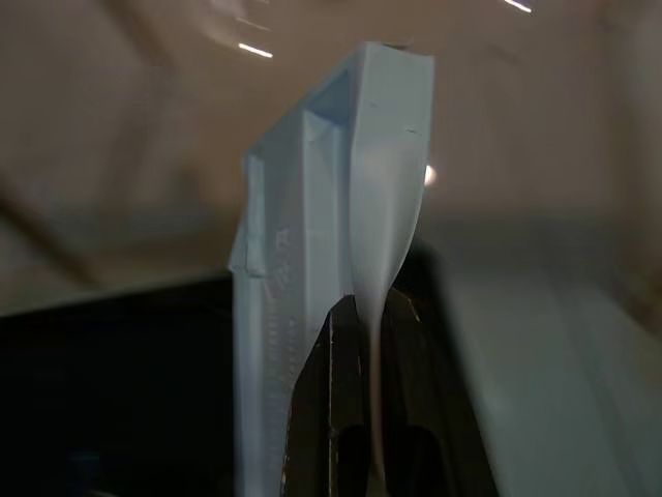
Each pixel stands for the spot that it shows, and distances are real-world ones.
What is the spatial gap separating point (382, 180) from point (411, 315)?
3.3 centimetres

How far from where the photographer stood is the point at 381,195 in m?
0.098

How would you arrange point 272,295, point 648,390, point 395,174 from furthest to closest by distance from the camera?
point 648,390 > point 272,295 > point 395,174

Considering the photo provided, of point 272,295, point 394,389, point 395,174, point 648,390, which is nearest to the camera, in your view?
point 394,389

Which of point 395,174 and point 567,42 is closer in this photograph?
point 395,174

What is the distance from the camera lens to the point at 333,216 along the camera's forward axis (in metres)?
0.127

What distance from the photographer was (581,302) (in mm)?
841

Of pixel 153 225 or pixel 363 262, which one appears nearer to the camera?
pixel 363 262

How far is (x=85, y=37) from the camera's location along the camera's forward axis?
90.3 centimetres

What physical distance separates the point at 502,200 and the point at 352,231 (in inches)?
33.40

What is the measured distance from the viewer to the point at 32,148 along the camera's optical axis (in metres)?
0.909

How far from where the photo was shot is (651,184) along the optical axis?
85.6 cm

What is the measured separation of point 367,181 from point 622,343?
0.954 meters

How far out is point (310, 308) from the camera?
0.124 meters

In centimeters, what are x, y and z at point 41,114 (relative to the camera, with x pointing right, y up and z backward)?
(-62.7, 28.0, -90.9)

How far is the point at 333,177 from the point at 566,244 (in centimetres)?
87.4

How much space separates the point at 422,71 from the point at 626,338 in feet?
3.104

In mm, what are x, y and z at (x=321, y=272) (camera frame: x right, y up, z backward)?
(-3, -9, -125)

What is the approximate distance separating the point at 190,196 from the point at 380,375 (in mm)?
843

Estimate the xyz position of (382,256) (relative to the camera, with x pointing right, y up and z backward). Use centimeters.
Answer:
(1.2, -0.3, -9.5)

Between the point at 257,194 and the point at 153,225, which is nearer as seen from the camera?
the point at 257,194

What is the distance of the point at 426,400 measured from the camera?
0.226 ft

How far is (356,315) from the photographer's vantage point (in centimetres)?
9.0
